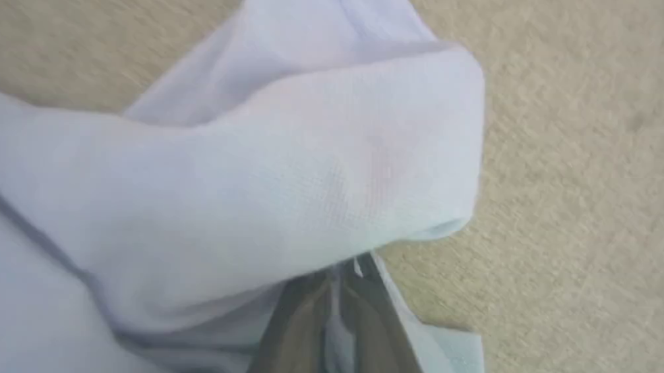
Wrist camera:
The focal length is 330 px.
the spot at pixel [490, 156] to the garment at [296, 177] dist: 73 mm
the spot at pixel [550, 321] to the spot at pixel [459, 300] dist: 38 mm
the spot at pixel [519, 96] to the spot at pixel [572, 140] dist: 27 mm
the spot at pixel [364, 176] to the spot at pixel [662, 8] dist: 156 mm
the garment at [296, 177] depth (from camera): 86 mm
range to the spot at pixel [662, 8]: 136 mm
